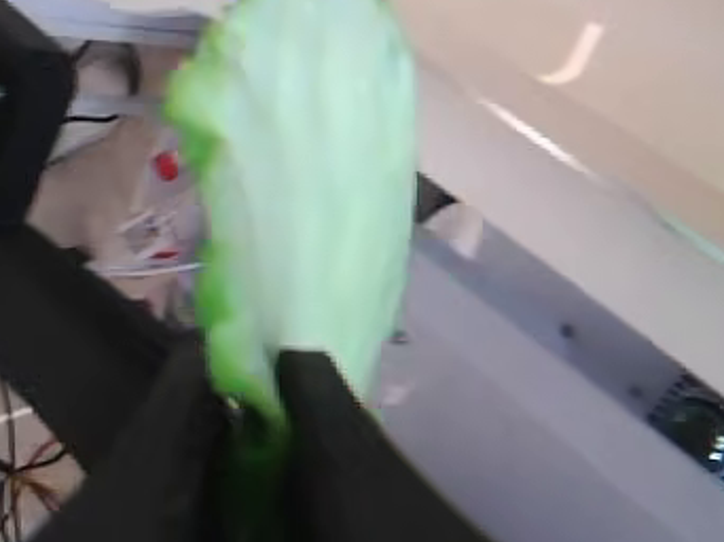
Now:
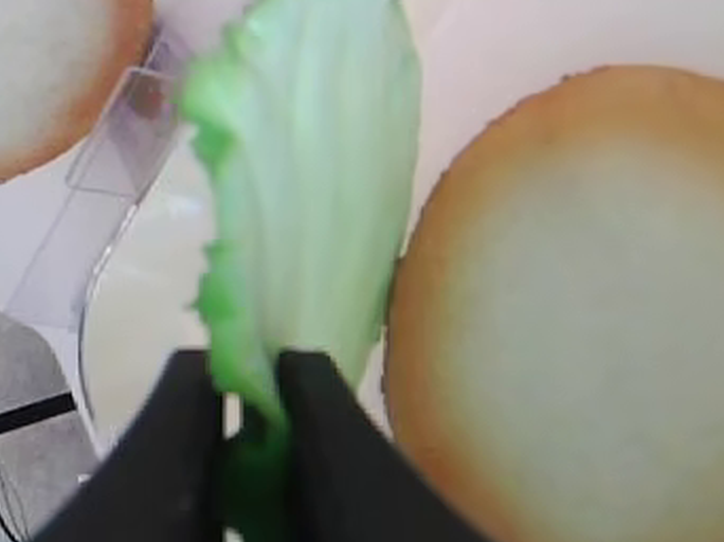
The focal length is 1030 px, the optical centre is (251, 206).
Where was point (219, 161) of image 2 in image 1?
moved
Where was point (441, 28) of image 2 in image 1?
out of view
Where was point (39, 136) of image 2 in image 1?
out of view
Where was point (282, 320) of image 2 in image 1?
moved
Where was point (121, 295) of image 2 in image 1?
out of view
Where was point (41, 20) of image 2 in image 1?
out of view
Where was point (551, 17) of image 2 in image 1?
out of view
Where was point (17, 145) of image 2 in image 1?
out of view
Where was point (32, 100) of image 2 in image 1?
out of view
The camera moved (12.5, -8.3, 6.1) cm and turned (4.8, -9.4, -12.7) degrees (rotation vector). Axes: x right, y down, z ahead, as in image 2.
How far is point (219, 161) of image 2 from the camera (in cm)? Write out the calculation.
Same point in image 1: it moved, so can't triangulate
Depth by eye ≈ 11.2 cm
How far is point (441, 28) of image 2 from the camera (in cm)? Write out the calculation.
Same point in image 1: out of view, so can't triangulate
Depth by eye ≈ 23.8 cm
